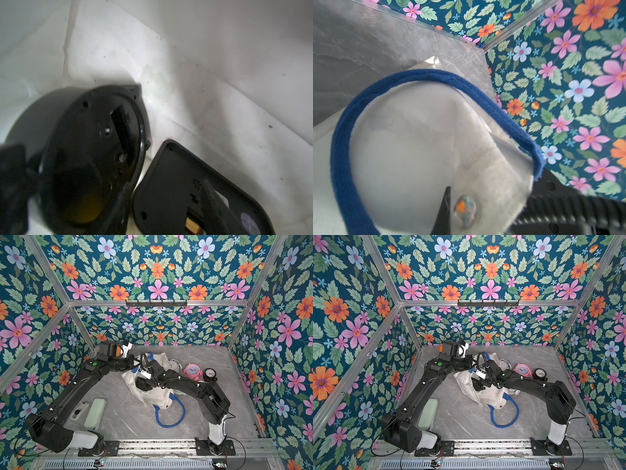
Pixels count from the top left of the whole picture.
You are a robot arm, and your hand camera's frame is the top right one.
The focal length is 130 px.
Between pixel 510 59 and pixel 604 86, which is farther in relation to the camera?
pixel 510 59

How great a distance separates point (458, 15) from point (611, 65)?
0.603 metres

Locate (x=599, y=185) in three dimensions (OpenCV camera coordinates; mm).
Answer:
(545, 268, 610)

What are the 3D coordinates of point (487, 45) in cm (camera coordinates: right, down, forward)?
(9.9, -40.1, 79.3)

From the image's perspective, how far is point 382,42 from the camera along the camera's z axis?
35.2 centimetres

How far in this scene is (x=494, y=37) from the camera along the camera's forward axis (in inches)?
29.85

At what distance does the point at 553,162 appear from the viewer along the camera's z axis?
2.308ft

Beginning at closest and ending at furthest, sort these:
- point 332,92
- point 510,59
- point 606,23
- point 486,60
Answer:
point 332,92 < point 606,23 < point 510,59 < point 486,60

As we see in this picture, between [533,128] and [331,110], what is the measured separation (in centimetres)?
80.3

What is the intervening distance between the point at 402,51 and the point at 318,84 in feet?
0.729

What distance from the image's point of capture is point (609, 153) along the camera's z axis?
1.897 ft

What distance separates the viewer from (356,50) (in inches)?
11.79

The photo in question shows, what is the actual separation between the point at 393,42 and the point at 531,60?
2.054 ft

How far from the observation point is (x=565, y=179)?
0.682 meters

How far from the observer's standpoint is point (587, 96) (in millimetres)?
590

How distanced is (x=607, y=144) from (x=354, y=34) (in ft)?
3.040

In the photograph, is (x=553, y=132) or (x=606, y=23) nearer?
(x=606, y=23)

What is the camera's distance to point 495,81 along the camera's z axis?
0.833m

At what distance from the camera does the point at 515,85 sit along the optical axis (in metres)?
0.763

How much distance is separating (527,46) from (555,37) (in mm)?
115

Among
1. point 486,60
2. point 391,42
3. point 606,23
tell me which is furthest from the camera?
point 486,60

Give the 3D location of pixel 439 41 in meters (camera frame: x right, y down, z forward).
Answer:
(-0.126, -0.284, 0.518)
